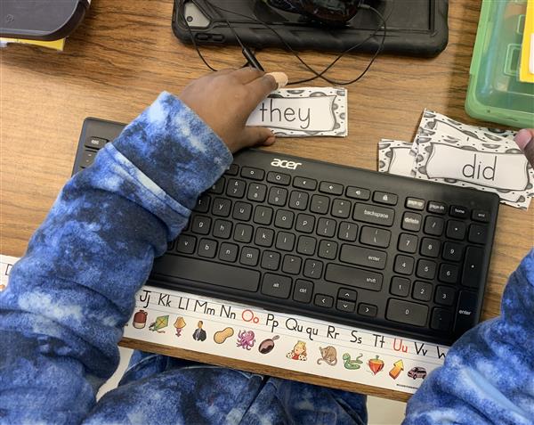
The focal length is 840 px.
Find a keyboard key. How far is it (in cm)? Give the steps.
Position in the image: (207, 273)
Opposite edges: (154, 263), (259, 281)
Apparent span = sqrt((259 - 154)**2 + (281 - 263)**2) = 107 px
Actual span ~ 9.4 cm
Depth = focal length * actual span / apparent span = 840 * 9.4 / 107 = 73.8 cm
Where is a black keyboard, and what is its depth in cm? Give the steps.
Position in the image: (333, 243)
Opposite edges: (76, 168), (486, 272)
Apparent span = sqrt((486 - 76)**2 + (272 - 168)**2) = 423 px
Actual span ~ 36.7 cm
Depth = focal length * actual span / apparent span = 840 * 36.7 / 423 = 72.9 cm
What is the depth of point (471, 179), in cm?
75.2
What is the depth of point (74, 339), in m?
0.700
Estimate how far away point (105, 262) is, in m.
0.706
